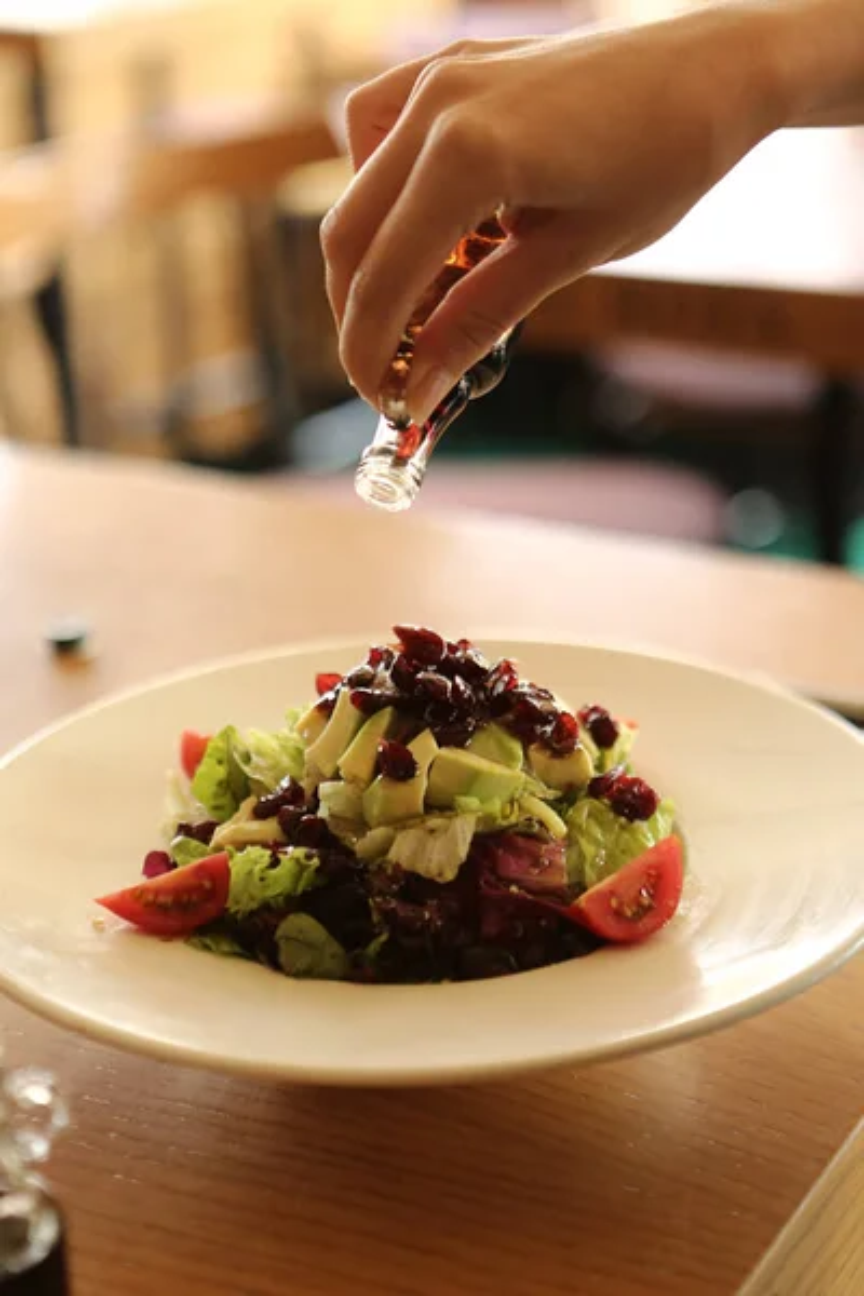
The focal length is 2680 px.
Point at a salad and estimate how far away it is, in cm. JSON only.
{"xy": [413, 830], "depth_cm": 87.5}
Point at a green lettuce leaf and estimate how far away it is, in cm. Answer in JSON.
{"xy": [610, 839], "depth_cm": 90.5}
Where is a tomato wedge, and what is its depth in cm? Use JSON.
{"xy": [176, 897], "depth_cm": 87.0}
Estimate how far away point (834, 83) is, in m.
0.885
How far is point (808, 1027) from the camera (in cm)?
87.9
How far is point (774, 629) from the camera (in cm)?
119.9
